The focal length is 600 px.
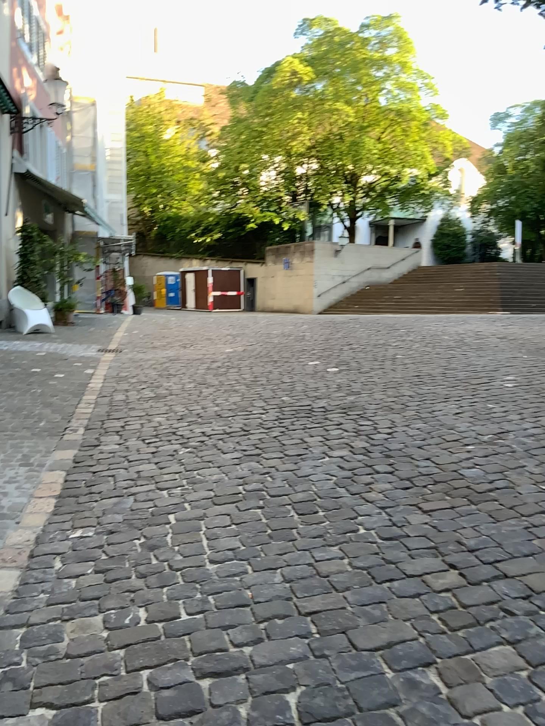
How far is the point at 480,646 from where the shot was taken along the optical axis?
2109 millimetres

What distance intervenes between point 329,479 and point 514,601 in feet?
4.98

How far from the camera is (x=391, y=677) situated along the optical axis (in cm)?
195

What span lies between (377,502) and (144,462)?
1.65 meters

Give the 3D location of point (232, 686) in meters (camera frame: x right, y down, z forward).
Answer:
(-0.12, 1.06, 1.92)

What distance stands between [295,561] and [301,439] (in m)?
1.87

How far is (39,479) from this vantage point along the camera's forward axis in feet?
12.6

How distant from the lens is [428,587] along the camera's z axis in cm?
249

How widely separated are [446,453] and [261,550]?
73.2 inches

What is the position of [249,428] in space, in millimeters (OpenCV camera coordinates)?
(-175, 594, 4887)

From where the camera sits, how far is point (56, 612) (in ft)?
7.72

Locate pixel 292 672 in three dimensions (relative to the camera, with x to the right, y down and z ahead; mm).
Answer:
(69, 1043, 1981)

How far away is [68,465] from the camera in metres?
4.10

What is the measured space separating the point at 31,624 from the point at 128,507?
1.10m

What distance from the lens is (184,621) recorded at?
227 centimetres

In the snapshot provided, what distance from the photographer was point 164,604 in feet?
7.84

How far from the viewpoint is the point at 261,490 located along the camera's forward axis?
3.59 meters
